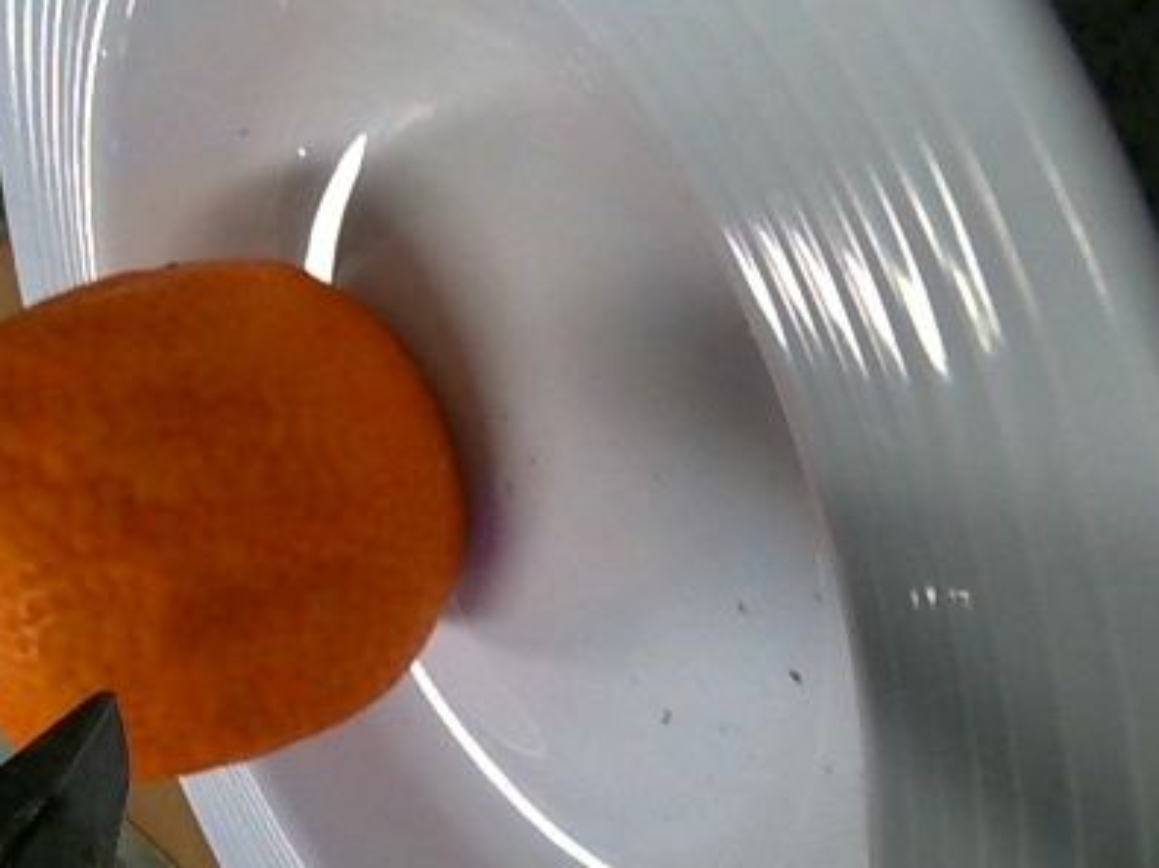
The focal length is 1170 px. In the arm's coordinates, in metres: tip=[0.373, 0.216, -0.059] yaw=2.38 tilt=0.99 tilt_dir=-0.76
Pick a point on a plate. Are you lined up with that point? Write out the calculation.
Plate: pixel (820, 790)
Spot straight below the gripper: (835, 601)
Error right in the picture ≈ 0.004 m
Error up in the picture ≈ -0.023 m
Picture right, in the arm's axes = (cos(yaw), sin(yaw)) = (cos(2.38), sin(2.38)) = (-0.724, 0.690)
Picture up, in the arm's axes = (-sin(yaw), cos(yaw)) = (-0.690, -0.724)
Move = error right * picture right + error up * picture up = 0.004 * (-0.724, 0.690) + (-0.023) * (-0.690, -0.724) = (0.013, 0.019) m
Goal = tip + move = (0.373, 0.216) + (0.013, 0.019) = (0.386, 0.235) m
Length of the move = sqrt(0.013^2 + 0.019^2) = 0.023 m
Lined up (within 0.02 m)? 0.023 >= 0.02, so no
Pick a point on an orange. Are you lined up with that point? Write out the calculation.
Orange: pixel (186, 497)
Spot straight below the gripper: (835, 601)
Error right in the picture ≈ -0.055 m
Error up in the picture ≈ -0.003 m
Picture right, in the arm's axes = (cos(yaw), sin(yaw)) = (cos(2.38), sin(2.38)) = (-0.724, 0.690)
Picture up, in the arm's axes = (-sin(yaw), cos(yaw)) = (-0.690, -0.724)
Move = error right * picture right + error up * picture up = -0.055 * (-0.724, 0.690) + (-0.003) * (-0.690, -0.724) = (0.042, -0.036) m
Goal = tip + move = (0.373, 0.216) + (0.042, -0.036) = (0.415, 0.180) m
Length of the move = sqrt(0.042^2 + (-0.036)^2) = 0.055 m
Lined up (within 0.02 m)? 0.055 >= 0.02, so no
